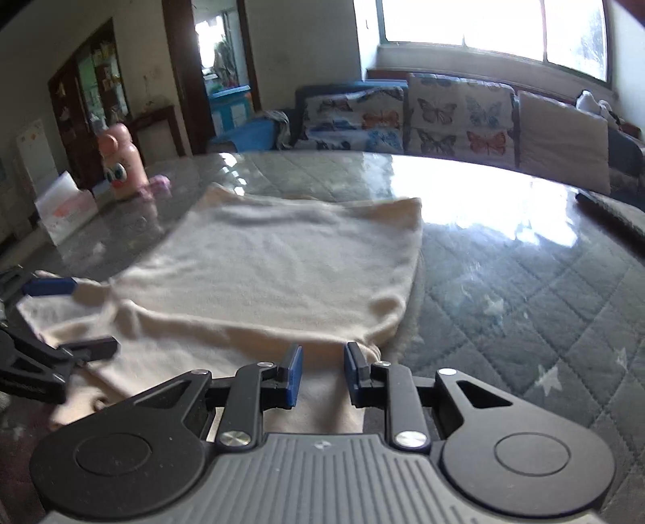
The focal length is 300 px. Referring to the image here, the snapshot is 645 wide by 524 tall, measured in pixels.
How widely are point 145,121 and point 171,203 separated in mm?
2488

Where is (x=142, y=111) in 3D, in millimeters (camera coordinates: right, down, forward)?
(-1767, -1643, 2181)

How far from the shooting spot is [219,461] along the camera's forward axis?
47mm

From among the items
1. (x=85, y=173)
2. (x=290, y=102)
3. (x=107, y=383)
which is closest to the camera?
(x=107, y=383)

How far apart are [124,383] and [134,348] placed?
37 mm

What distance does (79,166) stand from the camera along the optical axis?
3113mm

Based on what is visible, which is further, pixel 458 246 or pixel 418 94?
pixel 418 94

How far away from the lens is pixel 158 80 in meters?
1.99

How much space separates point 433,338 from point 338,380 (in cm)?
7.6

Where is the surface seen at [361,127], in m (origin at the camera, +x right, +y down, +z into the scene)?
(0.210, -0.832, 1.479)

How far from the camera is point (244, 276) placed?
0.26 m

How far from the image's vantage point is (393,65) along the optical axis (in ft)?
6.11

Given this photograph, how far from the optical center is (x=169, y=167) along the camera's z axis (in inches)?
23.98

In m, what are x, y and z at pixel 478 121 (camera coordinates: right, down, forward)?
(0.813, -0.826, 1.254)

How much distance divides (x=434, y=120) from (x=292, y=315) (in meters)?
1.56

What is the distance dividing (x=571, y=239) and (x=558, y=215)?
6.2 centimetres

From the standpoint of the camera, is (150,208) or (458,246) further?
(150,208)

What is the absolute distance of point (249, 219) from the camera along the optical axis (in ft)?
1.11

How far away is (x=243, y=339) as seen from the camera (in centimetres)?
19.8

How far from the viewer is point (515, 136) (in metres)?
1.22

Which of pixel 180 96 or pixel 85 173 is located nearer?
pixel 180 96

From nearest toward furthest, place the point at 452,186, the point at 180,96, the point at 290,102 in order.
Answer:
the point at 452,186
the point at 290,102
the point at 180,96

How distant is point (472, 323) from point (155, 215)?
437 millimetres
